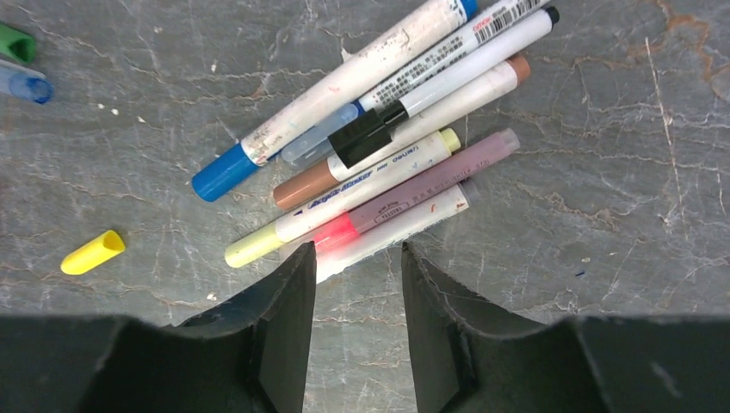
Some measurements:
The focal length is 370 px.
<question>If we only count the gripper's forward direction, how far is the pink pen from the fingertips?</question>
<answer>1.4in.</answer>
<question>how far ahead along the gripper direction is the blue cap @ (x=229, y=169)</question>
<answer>1.4in.</answer>
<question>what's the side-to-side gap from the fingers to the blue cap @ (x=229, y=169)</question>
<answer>Left: 2.3in.</answer>
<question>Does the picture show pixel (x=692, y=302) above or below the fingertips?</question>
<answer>Below.</answer>
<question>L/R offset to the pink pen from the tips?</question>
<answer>Right: 2.2in.</answer>
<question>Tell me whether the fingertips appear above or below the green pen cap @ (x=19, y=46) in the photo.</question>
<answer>Below.</answer>
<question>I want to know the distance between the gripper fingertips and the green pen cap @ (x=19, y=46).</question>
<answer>7.2in.</answer>
